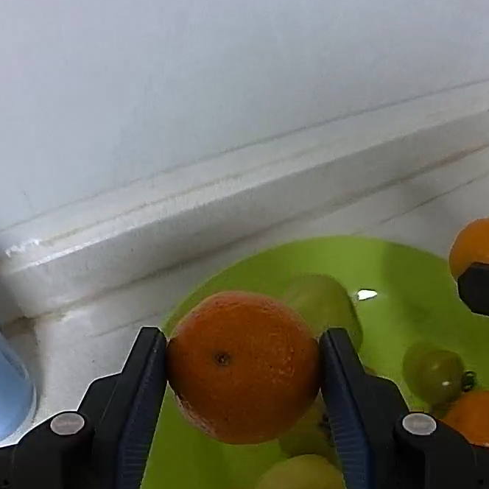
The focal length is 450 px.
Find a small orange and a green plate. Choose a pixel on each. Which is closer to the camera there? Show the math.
Small orange: pixel (241, 356), depth ≈ 10.3 cm
Green plate: pixel (196, 486), depth ≈ 17.5 cm
Comparison: 10.3 < 17.5
Closer: small orange
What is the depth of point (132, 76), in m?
0.21
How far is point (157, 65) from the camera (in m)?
0.21
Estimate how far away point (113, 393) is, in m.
0.09
